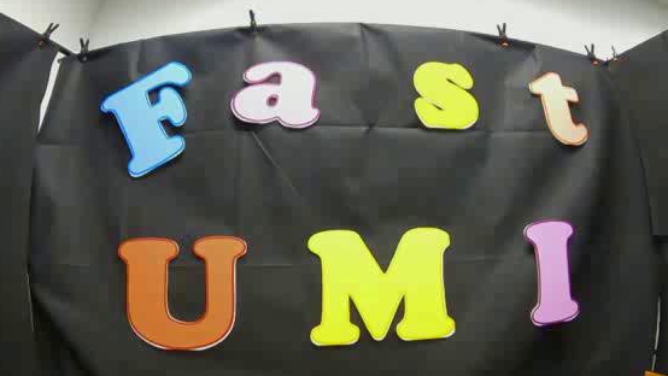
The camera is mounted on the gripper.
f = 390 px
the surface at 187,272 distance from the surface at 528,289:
81 cm
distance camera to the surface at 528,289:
81 cm
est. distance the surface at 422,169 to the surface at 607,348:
70 cm
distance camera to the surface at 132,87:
94 cm
